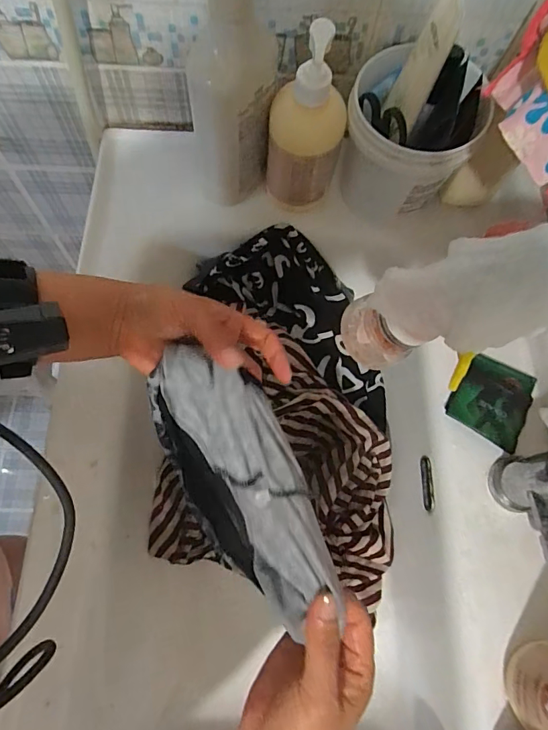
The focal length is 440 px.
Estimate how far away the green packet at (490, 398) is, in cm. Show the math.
Opposite edges: (449, 384), (528, 413)
Actual span ≈ 8.0 cm
Span in pixels = √((528 - 449)² + (413 - 384)²) = 84 px
Depth = focal length × actual span / span in pixels = 440 × 8.0 / 84 = 41.9 cm
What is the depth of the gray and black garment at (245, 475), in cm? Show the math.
Opposite edges: (163, 352), (303, 642)
Actual span ≈ 24.9 cm
Span in pixels = √((303 - 163)² + (642 - 352)²) = 322 px
Depth = focal length × actual span / span in pixels = 440 × 24.9 / 322 = 34.0 cm
